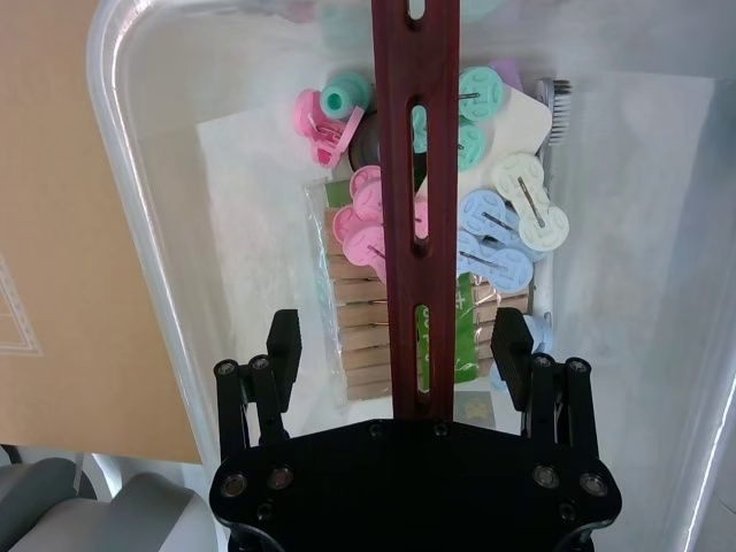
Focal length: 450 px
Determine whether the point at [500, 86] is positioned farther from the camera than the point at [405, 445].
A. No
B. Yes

B

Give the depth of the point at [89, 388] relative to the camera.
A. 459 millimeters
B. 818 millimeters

A

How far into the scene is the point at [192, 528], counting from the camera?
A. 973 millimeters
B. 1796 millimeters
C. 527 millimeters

C

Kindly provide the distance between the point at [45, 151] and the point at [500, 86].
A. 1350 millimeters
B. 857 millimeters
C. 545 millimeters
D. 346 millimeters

D

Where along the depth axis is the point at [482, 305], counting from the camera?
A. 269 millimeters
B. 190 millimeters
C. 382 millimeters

A

